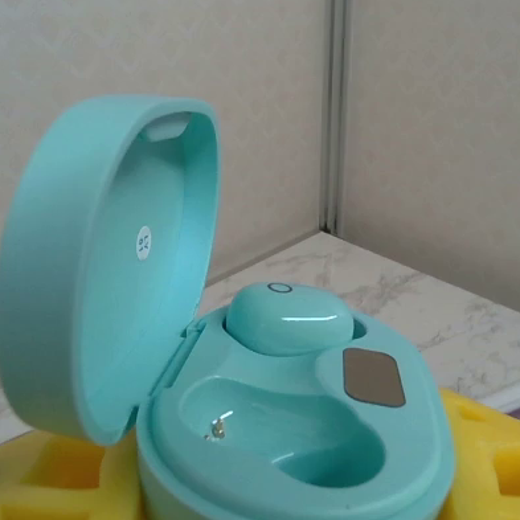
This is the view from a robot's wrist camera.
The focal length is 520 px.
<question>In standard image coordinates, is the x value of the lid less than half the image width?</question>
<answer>yes</answer>
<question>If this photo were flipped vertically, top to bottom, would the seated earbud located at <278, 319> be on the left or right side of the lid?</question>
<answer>right</answer>
